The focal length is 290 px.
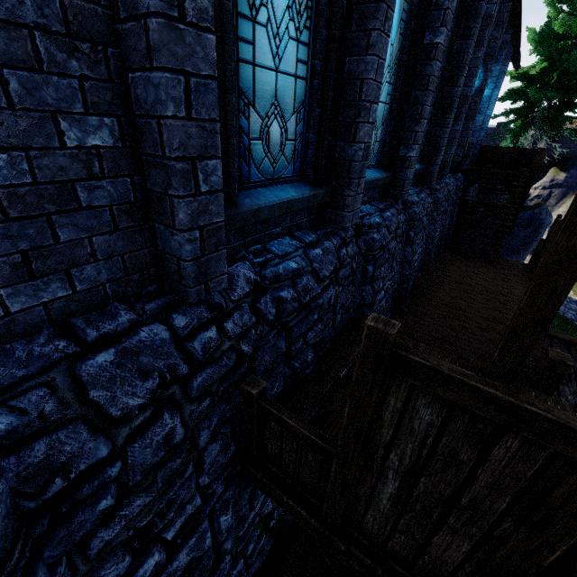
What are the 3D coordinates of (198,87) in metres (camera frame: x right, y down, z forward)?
(-0.58, -1.31, 1.87)

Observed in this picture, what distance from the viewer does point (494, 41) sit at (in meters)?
10.5

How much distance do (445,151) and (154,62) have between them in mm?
11027

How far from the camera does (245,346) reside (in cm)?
292

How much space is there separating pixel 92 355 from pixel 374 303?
17.6 feet

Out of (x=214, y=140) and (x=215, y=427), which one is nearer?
(x=214, y=140)

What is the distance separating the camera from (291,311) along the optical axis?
11.6 ft

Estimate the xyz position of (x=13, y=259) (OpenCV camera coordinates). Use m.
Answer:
(-1.65, -0.18, 1.74)

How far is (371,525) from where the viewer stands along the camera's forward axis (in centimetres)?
229

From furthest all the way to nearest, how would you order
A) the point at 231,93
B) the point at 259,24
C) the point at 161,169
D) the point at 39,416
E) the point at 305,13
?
the point at 305,13
the point at 259,24
the point at 231,93
the point at 161,169
the point at 39,416

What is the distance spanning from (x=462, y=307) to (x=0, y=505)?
31.1ft

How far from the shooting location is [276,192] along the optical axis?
349 centimetres

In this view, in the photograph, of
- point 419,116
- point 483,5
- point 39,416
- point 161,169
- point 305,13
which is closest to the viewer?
point 39,416

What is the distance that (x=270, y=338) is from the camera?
322cm

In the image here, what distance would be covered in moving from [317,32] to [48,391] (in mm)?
4239

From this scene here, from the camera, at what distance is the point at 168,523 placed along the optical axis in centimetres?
246

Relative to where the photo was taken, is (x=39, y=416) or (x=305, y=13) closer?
(x=39, y=416)

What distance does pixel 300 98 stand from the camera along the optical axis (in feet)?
11.4

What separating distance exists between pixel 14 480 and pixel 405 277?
8535mm

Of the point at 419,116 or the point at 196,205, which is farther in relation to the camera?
the point at 419,116

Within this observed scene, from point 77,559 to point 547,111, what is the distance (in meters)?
25.0

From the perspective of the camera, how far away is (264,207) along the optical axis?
3215mm

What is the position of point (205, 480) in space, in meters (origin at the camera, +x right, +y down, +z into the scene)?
(-0.79, 1.81, 2.72)
